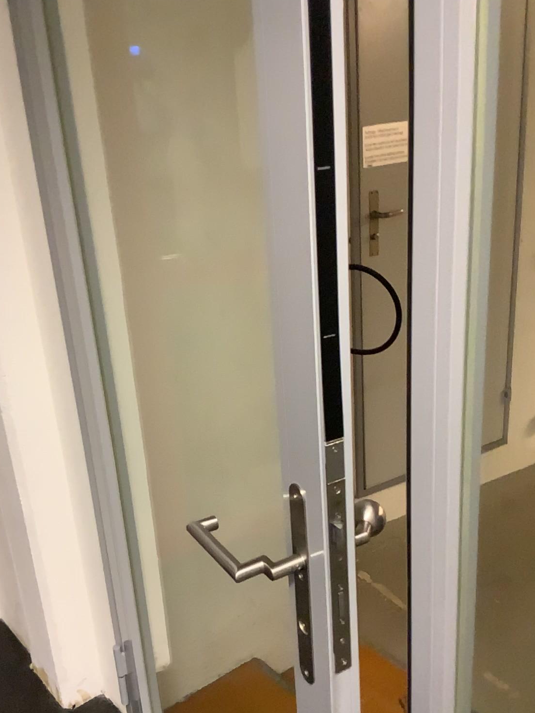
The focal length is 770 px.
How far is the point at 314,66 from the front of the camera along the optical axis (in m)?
0.74

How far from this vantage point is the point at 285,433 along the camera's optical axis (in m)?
0.89

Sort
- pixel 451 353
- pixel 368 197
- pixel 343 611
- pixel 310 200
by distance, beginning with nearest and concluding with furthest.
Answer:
pixel 310 200
pixel 451 353
pixel 343 611
pixel 368 197

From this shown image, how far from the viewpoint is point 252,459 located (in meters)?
2.15

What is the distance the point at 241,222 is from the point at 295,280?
1.18 m

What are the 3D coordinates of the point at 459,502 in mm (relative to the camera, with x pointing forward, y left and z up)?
(902, -224, -171)

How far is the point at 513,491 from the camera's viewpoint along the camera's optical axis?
3.71 metres

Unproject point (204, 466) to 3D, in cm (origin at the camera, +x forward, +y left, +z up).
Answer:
(203, 17, -29)

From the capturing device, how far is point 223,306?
197 cm

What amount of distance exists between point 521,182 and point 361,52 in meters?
1.00

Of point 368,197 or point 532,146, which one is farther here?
point 532,146

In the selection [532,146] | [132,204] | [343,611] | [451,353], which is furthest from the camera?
[532,146]

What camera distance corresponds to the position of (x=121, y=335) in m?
1.72

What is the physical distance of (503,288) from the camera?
342 cm

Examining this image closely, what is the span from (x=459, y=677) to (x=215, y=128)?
1.32m

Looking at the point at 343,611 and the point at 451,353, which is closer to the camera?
the point at 451,353

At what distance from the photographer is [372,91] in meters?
2.74

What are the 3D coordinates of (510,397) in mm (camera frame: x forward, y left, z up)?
(3585, -1120, -189)

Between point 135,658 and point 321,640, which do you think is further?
point 135,658

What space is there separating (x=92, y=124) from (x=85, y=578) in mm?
1137

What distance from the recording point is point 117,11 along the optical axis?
1.63m

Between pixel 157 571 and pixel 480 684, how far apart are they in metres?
1.20

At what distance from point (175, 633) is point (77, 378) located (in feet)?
2.80
